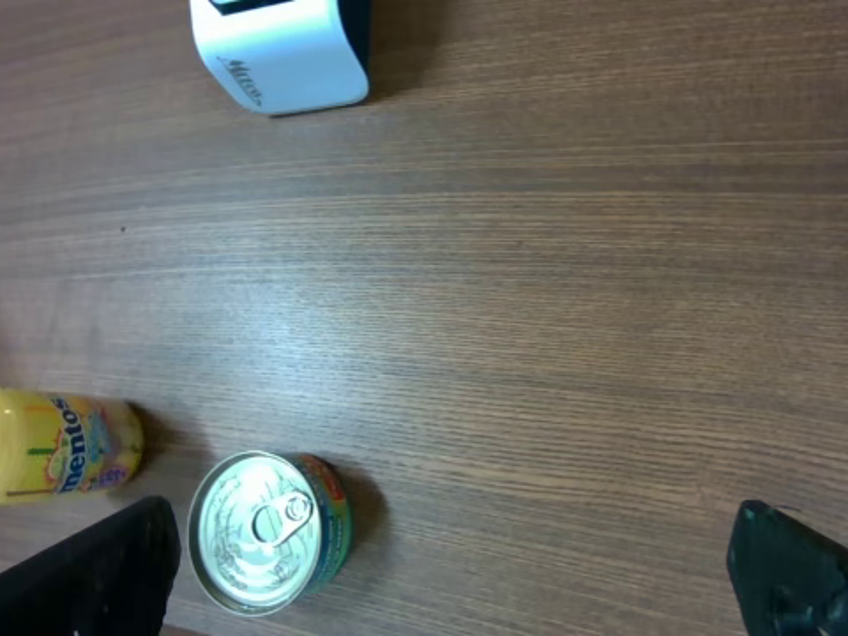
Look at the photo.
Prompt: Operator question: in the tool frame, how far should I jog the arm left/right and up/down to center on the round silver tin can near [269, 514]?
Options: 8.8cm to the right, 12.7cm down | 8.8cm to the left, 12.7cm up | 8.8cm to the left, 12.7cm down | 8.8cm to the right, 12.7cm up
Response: 8.8cm to the left, 12.7cm down

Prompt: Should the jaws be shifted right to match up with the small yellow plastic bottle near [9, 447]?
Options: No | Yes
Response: No

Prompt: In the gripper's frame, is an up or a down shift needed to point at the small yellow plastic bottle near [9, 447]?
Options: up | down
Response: down

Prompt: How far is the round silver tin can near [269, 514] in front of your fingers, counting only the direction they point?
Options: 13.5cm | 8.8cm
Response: 13.5cm

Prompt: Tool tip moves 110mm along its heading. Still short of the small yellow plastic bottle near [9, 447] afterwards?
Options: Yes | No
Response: Yes

